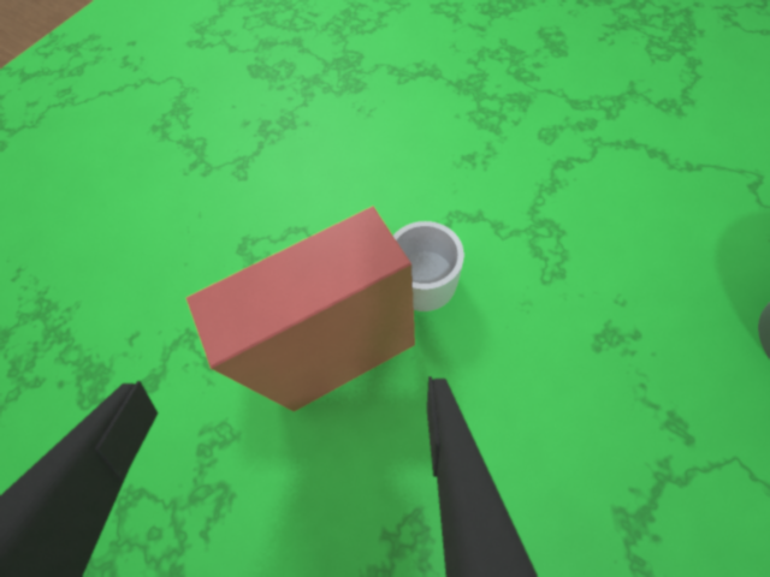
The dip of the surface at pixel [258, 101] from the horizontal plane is 0 degrees.
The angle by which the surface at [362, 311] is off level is 90 degrees.
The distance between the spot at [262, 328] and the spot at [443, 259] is 16 centimetres.
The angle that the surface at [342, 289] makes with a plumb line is 89 degrees.
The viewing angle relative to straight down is 25 degrees.
